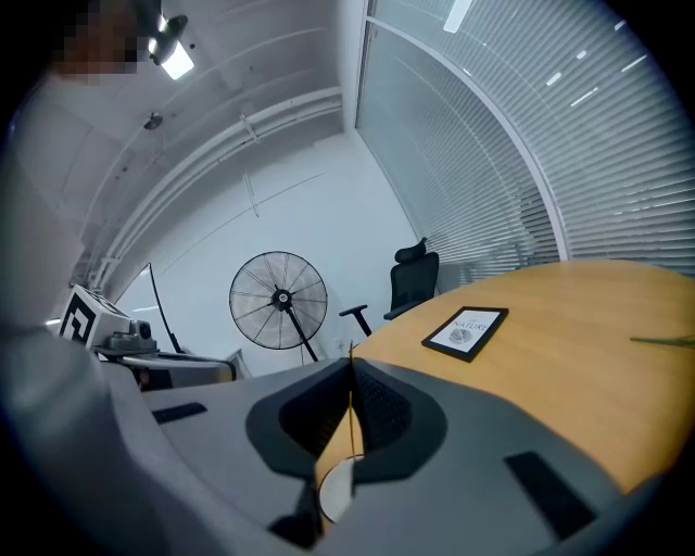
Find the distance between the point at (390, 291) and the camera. 156.1 centimetres
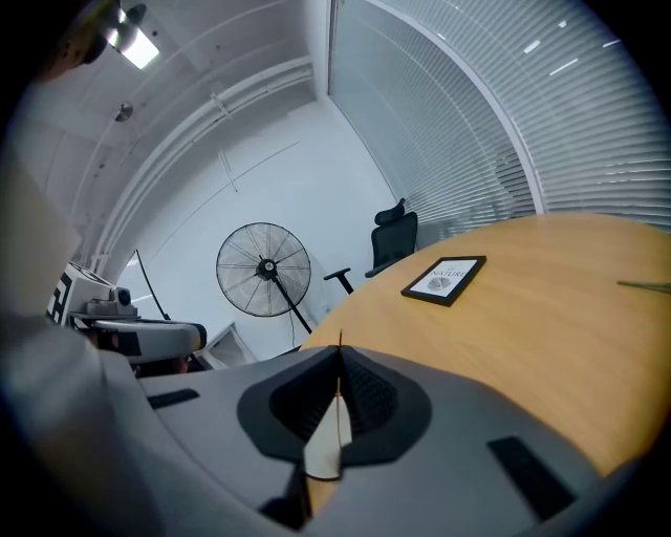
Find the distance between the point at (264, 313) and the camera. 117.9 centimetres
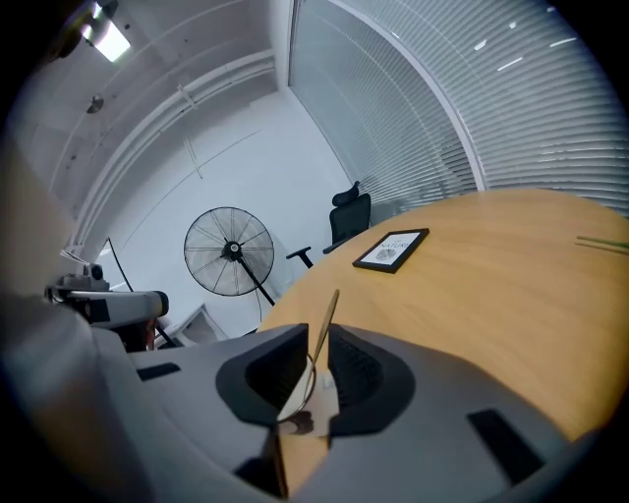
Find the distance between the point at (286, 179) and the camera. 145.0 centimetres
